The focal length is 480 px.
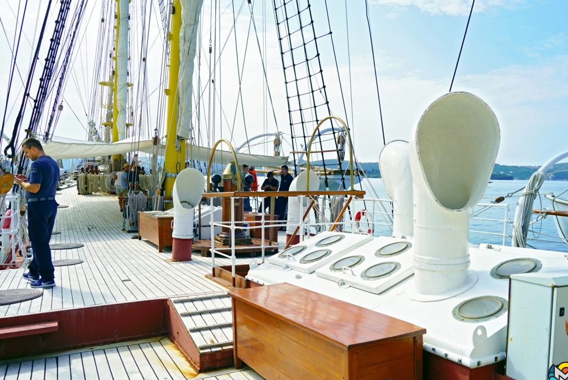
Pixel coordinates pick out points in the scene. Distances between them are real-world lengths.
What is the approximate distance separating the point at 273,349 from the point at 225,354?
0.79 m

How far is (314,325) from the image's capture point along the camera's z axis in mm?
2683

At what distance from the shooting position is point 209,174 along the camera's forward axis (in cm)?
671

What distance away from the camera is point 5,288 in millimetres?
5001

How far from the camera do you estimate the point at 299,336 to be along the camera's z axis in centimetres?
276

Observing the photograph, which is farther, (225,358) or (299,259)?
(299,259)

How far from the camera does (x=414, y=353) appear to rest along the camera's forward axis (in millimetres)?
2573

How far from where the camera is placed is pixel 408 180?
6439mm

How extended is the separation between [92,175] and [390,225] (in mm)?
19175

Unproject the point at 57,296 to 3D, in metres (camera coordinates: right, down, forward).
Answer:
(-2.26, 1.06, 4.73)

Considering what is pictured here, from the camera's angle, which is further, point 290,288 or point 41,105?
point 41,105

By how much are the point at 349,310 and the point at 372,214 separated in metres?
3.93

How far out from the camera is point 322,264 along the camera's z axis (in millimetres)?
4407

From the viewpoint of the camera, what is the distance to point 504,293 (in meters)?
2.91

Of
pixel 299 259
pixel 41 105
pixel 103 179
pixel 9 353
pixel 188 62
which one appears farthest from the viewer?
pixel 103 179

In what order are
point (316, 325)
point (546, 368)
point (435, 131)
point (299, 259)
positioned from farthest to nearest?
point (299, 259)
point (435, 131)
point (316, 325)
point (546, 368)

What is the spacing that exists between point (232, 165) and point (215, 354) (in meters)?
4.95

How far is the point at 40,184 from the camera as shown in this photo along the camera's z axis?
4705mm

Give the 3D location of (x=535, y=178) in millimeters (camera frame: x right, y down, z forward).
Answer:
(3644, -167, 6910)

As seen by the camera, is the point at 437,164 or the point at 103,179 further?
the point at 103,179

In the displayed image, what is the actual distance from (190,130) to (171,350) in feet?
25.7

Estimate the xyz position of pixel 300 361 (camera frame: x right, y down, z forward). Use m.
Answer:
(0.10, 0.99, 2.76)

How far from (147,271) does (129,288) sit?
3.57 feet
